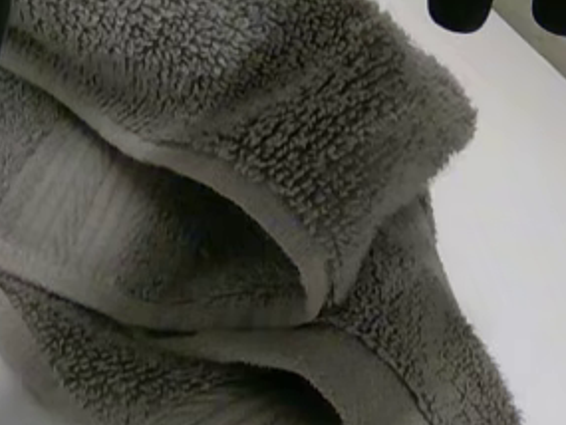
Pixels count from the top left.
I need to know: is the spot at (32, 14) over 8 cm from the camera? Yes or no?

Yes

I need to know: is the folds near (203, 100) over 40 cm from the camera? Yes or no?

No

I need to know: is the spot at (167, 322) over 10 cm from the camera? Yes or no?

Yes

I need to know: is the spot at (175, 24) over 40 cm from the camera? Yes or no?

No

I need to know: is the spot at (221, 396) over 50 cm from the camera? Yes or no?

No

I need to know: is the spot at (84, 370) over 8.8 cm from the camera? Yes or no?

Yes

